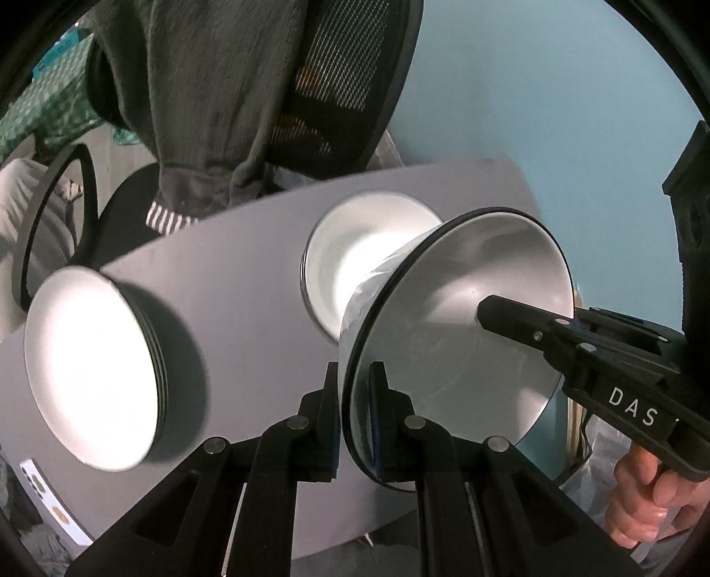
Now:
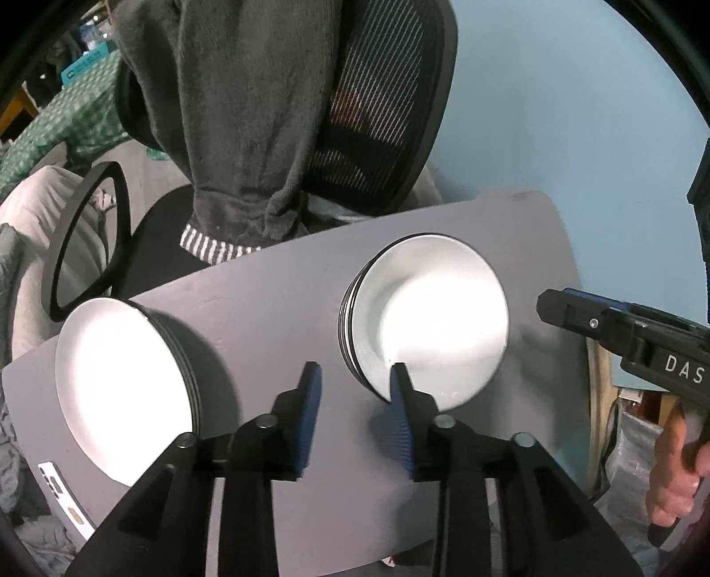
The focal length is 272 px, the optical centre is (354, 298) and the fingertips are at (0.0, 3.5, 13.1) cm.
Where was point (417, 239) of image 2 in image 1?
[373, 197]
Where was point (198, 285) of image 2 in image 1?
[164, 251]
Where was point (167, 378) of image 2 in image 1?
[132, 348]
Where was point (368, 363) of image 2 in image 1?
[323, 313]
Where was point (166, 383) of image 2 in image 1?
[134, 354]
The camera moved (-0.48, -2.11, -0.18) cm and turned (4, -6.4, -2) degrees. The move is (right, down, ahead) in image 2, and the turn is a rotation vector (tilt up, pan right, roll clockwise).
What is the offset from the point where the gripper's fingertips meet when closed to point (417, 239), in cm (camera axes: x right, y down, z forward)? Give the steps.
Match in image 1: (373, 197)
Lens distortion: too large to triangulate
Depth by eye ≈ 16.1 cm
Right of the camera ≈ 3.9 cm
Down from the camera ≈ -3.6 cm
Offset = (right, down, depth) − fingertips = (3.9, -3.6, 16.1) − (0.0, 3.5, 13.1) = (3.9, -7.1, 3.0) cm
Between the fingers? no
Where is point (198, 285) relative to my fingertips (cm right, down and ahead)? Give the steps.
Match in image 1: (164, 251)
Lens distortion: too large to triangulate
Depth by eye ≈ 21.5 cm
Right of the camera ≈ -14.0 cm
Down from the camera ≈ -1.2 cm
Offset = (right, down, depth) − fingertips = (-14.0, -1.2, 21.5) − (0.0, 3.5, 13.1) = (-14.0, -4.7, 8.4) cm
Between the fingers? no
